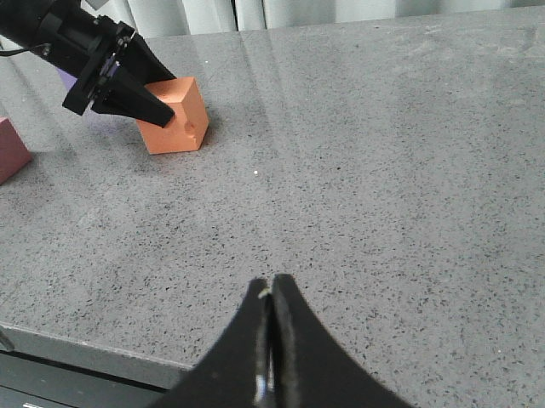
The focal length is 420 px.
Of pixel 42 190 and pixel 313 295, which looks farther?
pixel 42 190

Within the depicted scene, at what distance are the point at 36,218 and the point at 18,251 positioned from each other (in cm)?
4.7

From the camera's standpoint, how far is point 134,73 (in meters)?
0.474

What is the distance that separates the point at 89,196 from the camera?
0.441 meters

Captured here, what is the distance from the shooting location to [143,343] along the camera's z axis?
0.287m

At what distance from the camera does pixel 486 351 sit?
0.241 m

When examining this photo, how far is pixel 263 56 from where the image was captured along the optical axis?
663 mm

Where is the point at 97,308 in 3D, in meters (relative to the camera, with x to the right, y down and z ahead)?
(-0.130, 0.087, 0.319)

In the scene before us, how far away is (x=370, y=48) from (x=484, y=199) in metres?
0.352

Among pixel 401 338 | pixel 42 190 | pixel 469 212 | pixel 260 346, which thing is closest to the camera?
pixel 260 346

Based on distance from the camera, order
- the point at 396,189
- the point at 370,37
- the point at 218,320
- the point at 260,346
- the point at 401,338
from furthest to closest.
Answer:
the point at 370,37 → the point at 396,189 → the point at 218,320 → the point at 401,338 → the point at 260,346

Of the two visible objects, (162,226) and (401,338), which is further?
(162,226)

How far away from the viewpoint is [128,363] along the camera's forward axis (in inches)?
11.40

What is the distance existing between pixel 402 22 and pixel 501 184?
41.3 cm

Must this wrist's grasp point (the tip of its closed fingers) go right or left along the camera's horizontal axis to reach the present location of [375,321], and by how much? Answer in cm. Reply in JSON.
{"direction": "right", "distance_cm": 6.5}

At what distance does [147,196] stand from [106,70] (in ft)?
0.418

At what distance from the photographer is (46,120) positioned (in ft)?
2.029

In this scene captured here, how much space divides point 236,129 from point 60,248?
0.742 feet

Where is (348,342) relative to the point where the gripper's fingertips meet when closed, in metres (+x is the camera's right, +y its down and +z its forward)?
(0.046, 0.060, 0.144)

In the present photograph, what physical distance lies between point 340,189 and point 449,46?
32.2 centimetres

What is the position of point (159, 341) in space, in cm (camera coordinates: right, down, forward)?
(-7.5, 10.0, 28.6)

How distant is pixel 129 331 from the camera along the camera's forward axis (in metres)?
0.297

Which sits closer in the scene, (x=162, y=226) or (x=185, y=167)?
(x=162, y=226)

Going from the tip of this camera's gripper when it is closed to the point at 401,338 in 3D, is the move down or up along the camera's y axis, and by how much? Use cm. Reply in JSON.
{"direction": "down", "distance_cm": 5.6}

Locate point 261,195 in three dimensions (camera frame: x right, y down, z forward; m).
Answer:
(-0.007, 0.002, 0.390)

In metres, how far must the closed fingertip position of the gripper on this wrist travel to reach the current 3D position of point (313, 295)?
0.182

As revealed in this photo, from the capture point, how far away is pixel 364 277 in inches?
11.66
